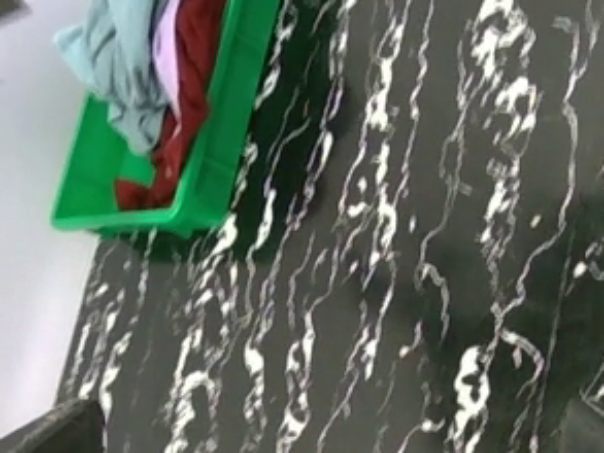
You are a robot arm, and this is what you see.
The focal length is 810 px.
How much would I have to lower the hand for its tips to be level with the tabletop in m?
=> 0.321 m.
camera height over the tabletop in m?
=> 0.428 m.
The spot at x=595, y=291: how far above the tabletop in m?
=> 0.000 m.
